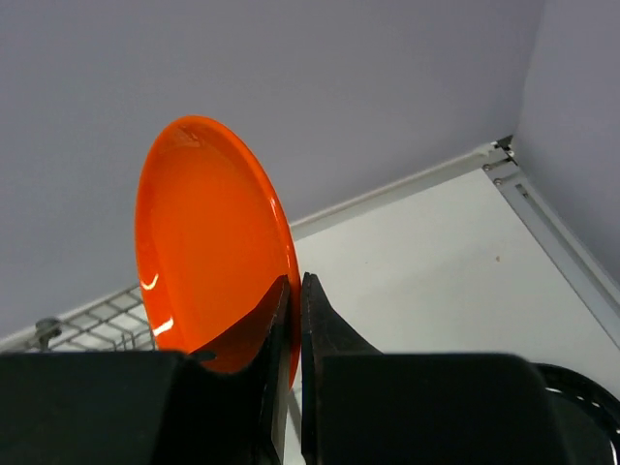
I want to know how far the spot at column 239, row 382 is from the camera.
Measured from the camera, the spot at column 239, row 382 is 2.4 in away.
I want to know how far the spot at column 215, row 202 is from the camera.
Seen from the camera, the spot at column 215, row 202 lies at a depth of 7.5 in.
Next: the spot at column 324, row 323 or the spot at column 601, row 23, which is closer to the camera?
Of the spot at column 324, row 323 and the spot at column 601, row 23, the lower depth value goes to the spot at column 324, row 323.
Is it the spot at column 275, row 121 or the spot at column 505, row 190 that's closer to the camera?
Between the spot at column 275, row 121 and the spot at column 505, row 190, the one that comes first in depth is the spot at column 275, row 121.
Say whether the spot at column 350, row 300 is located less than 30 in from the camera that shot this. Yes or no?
yes
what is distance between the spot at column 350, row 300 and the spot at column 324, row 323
The estimated distance from the spot at column 324, row 323 to the spot at column 350, row 300 is 15.4 in.
